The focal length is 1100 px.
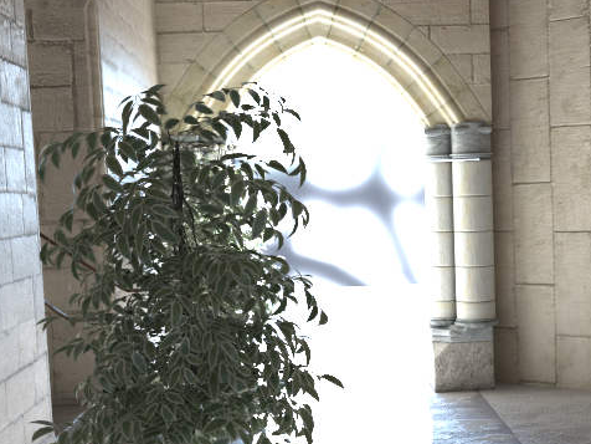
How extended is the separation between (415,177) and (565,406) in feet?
9.87

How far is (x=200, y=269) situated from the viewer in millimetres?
2724

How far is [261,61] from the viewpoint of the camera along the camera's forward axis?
733cm

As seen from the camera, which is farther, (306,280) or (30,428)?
(30,428)

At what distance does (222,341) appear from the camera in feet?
8.65

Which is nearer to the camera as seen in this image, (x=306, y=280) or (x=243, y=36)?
(x=306, y=280)

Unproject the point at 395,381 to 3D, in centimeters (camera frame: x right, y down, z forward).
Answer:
(70, 112, 770)

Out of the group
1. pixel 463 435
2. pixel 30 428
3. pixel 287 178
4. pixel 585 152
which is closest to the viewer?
pixel 30 428

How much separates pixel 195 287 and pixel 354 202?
21.0 feet

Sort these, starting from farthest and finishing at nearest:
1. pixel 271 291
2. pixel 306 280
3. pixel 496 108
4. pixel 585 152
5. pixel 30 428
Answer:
1. pixel 496 108
2. pixel 585 152
3. pixel 30 428
4. pixel 271 291
5. pixel 306 280

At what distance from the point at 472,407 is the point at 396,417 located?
51cm

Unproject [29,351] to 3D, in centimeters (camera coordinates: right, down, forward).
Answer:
(-85, 42, 361)

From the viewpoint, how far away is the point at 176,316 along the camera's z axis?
2.59 meters

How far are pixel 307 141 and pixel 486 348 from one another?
8.72ft

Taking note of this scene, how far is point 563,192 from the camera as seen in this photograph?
703 cm

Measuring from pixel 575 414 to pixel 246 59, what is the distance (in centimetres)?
307

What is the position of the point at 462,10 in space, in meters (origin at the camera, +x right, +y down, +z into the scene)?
(1.08, -1.36, 7.14)

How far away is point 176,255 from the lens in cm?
296

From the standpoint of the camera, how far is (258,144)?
9.04 meters

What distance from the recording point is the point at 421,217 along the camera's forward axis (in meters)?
9.04

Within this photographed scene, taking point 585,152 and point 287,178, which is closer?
point 585,152

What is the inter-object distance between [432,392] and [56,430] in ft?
10.6

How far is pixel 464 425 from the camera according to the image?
6.10 metres
